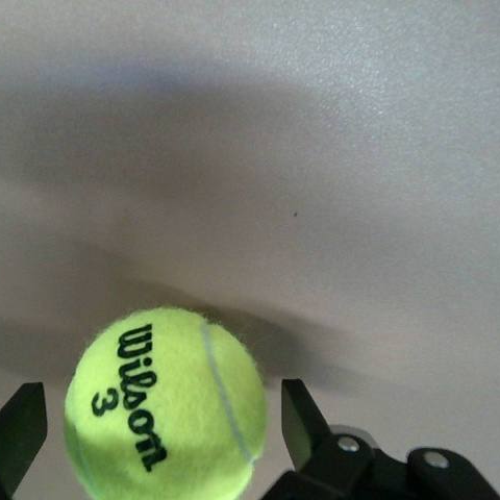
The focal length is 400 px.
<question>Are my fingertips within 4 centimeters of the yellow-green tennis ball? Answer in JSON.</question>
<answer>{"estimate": false}</answer>
